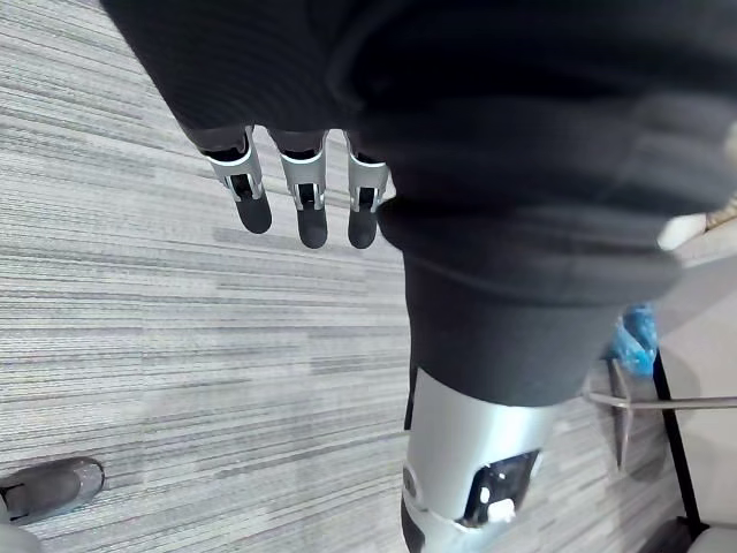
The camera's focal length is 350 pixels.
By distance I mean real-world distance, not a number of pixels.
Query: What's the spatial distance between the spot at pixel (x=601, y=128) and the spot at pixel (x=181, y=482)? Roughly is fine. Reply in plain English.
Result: The distance separating the spot at pixel (x=601, y=128) and the spot at pixel (x=181, y=482) is roughly 66 cm.
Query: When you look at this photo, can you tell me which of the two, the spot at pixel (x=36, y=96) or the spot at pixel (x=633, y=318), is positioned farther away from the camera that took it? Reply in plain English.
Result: For the spot at pixel (x=36, y=96) versus the spot at pixel (x=633, y=318), the deeper object is the spot at pixel (x=633, y=318).
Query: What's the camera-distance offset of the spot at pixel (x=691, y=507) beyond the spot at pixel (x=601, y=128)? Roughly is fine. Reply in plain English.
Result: With the spot at pixel (x=601, y=128) set to zero depth, the spot at pixel (x=691, y=507) sits at 149 cm.
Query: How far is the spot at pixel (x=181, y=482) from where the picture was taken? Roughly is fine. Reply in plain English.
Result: The camera sees the spot at pixel (x=181, y=482) at a depth of 53 cm.
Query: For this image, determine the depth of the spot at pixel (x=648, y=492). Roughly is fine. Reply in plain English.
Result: In this image, the depth of the spot at pixel (x=648, y=492) is roughly 133 cm.
